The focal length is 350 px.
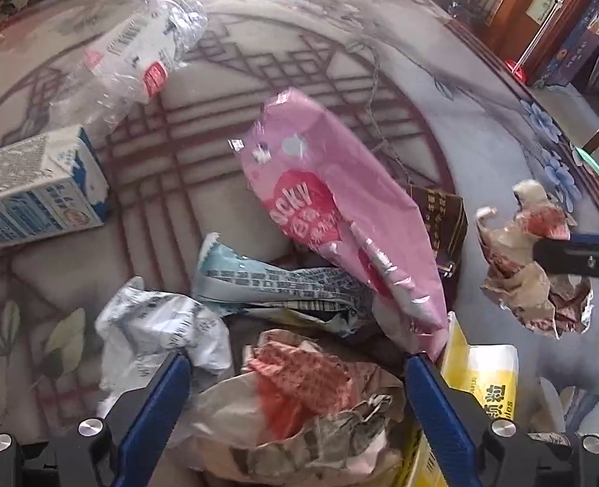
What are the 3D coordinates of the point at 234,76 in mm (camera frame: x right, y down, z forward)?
(-52, -135, 251)

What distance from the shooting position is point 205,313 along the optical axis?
0.428ft

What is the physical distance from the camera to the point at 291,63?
26.9 cm

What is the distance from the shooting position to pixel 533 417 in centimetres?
16.3

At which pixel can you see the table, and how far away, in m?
(244, 106), 0.236 m

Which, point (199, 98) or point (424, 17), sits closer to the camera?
point (199, 98)

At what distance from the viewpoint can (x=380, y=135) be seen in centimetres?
24.3

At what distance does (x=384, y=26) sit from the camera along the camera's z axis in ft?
1.101

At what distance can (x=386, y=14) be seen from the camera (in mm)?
355

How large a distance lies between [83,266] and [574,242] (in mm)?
270

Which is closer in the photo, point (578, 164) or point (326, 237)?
point (326, 237)

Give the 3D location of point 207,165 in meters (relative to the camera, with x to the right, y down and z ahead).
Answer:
(-0.058, -0.050, 0.208)

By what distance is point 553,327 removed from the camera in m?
0.143

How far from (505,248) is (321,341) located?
0.109 meters

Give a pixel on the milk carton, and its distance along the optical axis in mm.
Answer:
(20, 190), 126 mm

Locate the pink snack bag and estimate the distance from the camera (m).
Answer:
(333, 207), 0.160 m

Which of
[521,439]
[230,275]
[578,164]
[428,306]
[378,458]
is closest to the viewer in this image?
[521,439]

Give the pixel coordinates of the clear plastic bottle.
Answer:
(137,56)

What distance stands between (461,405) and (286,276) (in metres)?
0.099

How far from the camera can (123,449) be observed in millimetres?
61

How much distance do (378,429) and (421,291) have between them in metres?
0.059
